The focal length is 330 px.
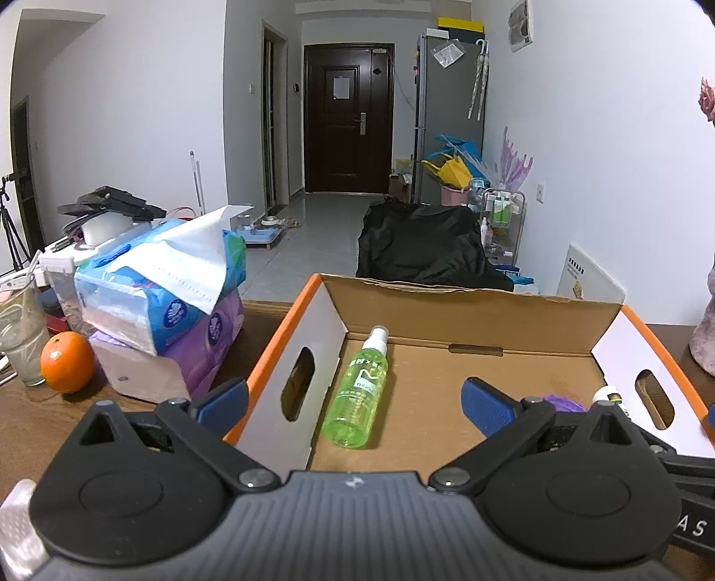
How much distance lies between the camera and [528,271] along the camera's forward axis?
62.60 inches

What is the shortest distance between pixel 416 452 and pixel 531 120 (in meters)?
1.89

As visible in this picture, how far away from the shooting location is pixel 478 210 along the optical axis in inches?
68.84

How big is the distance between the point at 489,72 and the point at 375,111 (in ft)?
6.87

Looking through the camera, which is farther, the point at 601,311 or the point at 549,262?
the point at 549,262

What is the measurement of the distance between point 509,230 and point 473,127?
122.7 cm

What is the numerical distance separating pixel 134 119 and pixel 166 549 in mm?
3086

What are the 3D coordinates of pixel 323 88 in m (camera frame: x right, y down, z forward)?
(-0.429, -2.744, 3.752)

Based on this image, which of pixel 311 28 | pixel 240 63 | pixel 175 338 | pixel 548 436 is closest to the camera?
pixel 548 436

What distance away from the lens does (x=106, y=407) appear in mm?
75

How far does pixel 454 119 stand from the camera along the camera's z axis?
2.36 metres

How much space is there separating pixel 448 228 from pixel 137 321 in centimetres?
125.7

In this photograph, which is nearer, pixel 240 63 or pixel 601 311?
pixel 601 311

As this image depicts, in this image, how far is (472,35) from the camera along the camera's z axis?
2.01 metres

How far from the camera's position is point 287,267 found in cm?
228.6

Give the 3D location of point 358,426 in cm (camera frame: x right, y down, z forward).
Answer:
(0.1, 8.6, 21.4)

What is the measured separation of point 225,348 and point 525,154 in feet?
6.20

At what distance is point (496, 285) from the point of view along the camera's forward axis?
3.630ft

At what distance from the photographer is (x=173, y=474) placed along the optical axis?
0.177ft

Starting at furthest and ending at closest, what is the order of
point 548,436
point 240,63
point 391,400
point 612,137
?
1. point 240,63
2. point 612,137
3. point 391,400
4. point 548,436

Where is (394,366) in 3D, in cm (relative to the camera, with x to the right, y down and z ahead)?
(3.6, 6.3, 30.4)

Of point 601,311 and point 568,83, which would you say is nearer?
point 601,311

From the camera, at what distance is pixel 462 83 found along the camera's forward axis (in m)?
2.19
